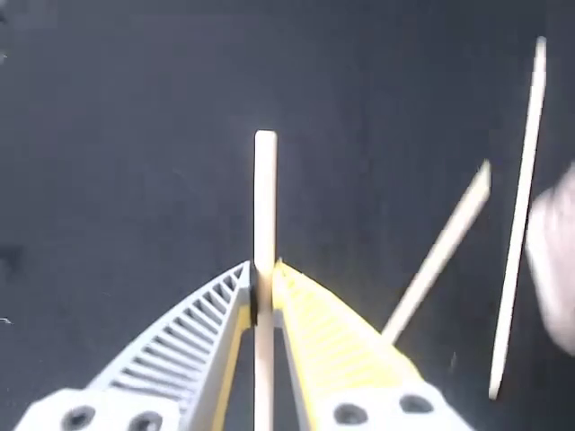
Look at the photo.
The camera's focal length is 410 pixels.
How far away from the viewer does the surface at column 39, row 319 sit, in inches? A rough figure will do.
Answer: about 11in
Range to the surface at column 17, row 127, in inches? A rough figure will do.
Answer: about 14in
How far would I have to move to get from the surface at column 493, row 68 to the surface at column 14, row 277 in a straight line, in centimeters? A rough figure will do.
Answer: about 37cm
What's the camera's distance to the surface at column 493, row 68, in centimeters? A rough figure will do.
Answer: about 26cm
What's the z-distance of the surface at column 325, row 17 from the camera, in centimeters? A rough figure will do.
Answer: about 30cm
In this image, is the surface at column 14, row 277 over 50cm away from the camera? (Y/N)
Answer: N
